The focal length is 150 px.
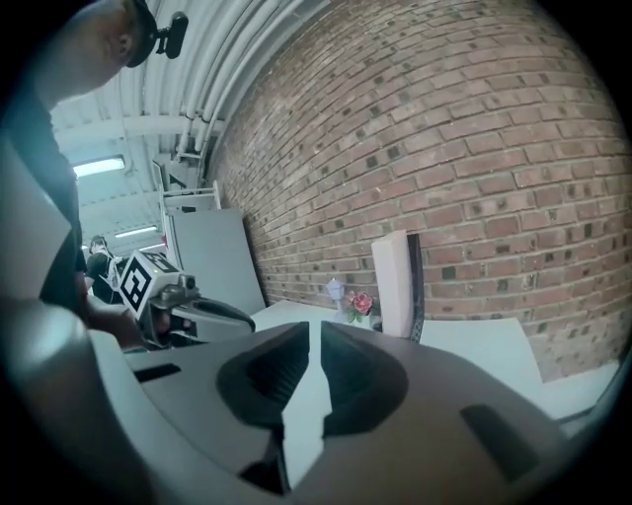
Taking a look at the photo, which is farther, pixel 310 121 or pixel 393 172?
pixel 310 121

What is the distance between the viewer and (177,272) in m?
0.177

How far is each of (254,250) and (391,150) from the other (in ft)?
3.762

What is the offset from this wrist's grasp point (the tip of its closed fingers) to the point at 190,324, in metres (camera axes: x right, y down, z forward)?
(-0.140, 0.035, 0.027)

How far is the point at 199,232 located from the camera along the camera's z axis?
2.767ft

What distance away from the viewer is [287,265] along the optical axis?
0.912m

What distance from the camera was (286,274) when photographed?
94.3 cm

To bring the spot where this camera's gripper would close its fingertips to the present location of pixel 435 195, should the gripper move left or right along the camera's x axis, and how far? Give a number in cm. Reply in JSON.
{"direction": "right", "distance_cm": 36.0}

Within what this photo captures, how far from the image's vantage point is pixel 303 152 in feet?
2.073

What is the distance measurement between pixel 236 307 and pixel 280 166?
38.74 inches

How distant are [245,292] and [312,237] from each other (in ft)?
2.327

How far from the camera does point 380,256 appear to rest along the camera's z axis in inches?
10.46

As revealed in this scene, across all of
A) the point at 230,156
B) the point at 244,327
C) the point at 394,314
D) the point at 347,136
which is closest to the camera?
the point at 244,327

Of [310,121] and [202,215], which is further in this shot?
[202,215]

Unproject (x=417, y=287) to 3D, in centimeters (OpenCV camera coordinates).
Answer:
(27.2, 10.0, 34.6)

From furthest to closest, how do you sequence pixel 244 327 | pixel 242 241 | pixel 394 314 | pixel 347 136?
pixel 242 241 > pixel 347 136 > pixel 394 314 > pixel 244 327

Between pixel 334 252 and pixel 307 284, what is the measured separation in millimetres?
283

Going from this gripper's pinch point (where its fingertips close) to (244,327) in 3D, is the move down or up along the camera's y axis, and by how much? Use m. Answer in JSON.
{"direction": "down", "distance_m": 0.044}

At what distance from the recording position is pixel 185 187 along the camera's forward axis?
1559 mm

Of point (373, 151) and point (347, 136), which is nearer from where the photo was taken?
point (373, 151)

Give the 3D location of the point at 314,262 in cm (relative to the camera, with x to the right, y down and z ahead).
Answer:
(-0.3, 6.5, 74.8)

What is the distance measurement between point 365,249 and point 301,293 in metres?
0.509

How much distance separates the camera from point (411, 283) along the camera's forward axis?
35.5 cm

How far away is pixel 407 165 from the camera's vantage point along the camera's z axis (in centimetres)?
38.2

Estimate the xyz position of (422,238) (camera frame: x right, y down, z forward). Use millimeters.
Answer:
(334, -37, 406)

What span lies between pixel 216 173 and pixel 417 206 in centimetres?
211.9

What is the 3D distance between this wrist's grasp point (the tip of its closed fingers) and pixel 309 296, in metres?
0.762
